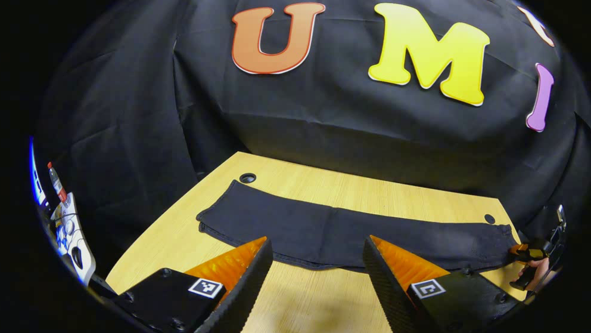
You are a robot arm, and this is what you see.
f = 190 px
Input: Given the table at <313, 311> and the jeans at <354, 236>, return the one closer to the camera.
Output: table
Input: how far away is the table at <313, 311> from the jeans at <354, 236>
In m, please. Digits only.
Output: 0.21
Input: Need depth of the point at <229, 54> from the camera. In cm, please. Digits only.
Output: 51
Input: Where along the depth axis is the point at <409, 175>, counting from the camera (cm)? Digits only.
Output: 56
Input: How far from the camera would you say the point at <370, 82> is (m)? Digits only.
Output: 0.43
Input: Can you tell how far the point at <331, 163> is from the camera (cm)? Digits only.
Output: 64
